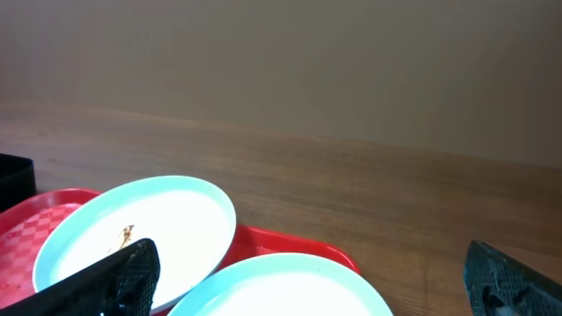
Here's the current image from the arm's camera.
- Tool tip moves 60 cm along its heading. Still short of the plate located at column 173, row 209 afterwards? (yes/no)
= No
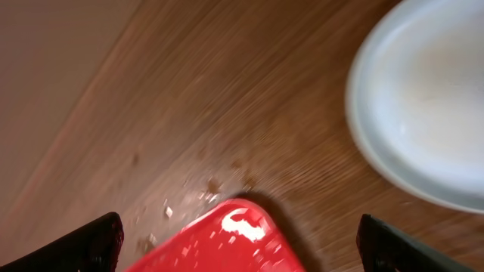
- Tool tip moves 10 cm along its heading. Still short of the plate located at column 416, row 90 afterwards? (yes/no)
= Yes
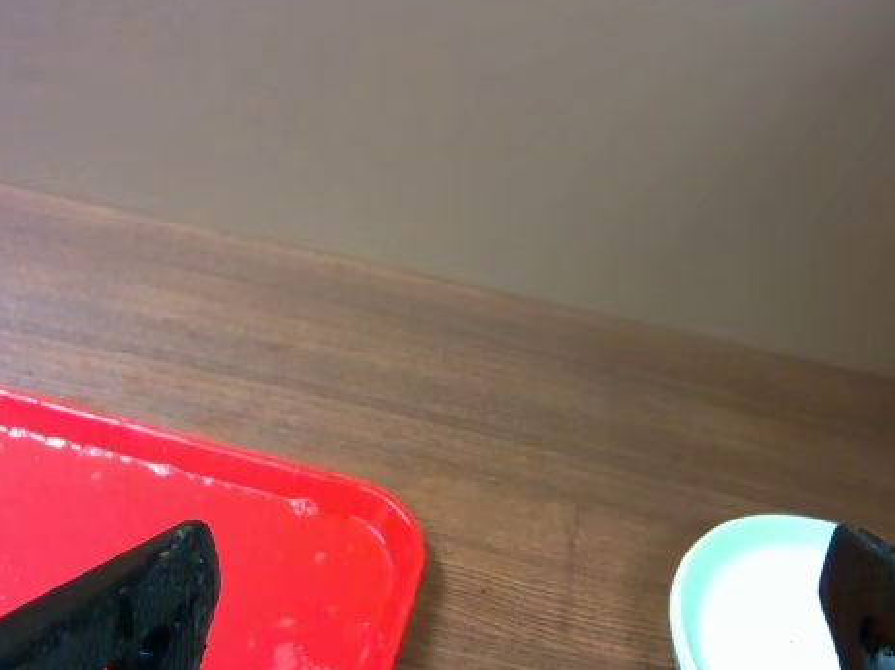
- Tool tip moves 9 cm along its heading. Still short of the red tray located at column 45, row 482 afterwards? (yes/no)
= Yes
